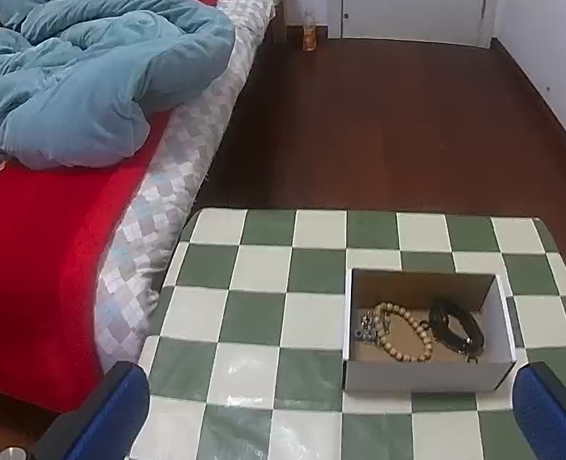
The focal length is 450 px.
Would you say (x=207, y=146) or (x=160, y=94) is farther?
(x=207, y=146)

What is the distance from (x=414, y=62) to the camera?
206.8 cm

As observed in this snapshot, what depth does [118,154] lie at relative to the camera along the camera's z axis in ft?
2.272

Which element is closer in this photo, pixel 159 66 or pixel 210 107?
pixel 159 66

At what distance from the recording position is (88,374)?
58.0 centimetres

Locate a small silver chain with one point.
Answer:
(367, 326)

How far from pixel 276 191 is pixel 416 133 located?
61.5 centimetres

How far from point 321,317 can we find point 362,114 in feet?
4.372

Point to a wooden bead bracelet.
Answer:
(403, 328)

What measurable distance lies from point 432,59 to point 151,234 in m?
1.957

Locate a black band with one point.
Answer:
[457, 323]

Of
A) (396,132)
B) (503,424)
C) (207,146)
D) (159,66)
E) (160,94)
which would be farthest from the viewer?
(396,132)

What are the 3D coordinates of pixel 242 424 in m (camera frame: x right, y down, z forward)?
(-0.047, 0.208, 0.443)

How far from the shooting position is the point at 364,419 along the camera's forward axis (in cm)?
43.6

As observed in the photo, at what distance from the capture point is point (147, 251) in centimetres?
63.9

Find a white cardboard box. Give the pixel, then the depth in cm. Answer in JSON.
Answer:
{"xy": [427, 375], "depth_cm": 42.0}

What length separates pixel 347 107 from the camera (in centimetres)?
175.5

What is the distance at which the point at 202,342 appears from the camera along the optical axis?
519 millimetres

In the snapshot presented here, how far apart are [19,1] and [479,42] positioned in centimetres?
228.2

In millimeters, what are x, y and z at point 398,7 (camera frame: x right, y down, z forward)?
(602, -1218, 2139)

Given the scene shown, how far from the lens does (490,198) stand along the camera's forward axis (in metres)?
1.324
